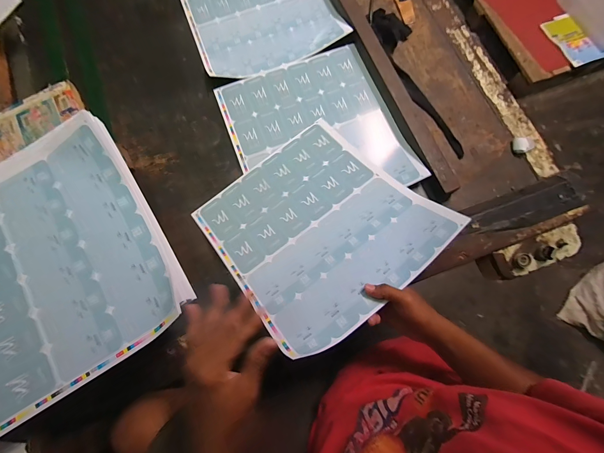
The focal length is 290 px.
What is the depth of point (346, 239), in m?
0.529
